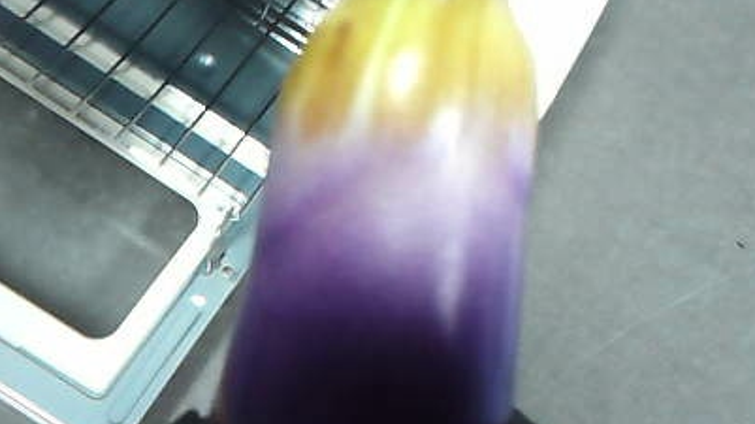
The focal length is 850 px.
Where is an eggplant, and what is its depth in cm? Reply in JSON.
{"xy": [362, 407], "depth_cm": 9.4}
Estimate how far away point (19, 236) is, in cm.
43.4
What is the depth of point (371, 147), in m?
0.10
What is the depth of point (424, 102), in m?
0.10
